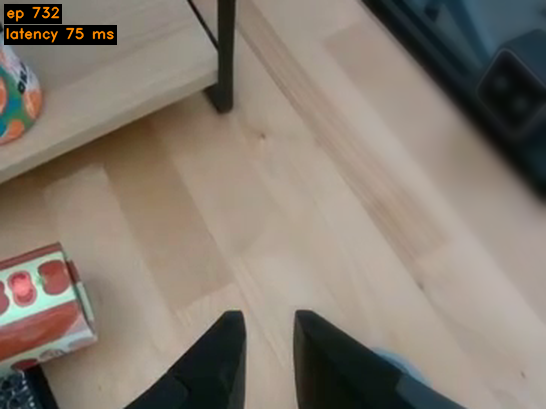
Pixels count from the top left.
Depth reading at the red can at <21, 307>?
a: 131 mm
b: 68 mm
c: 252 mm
c
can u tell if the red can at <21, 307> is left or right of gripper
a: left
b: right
a
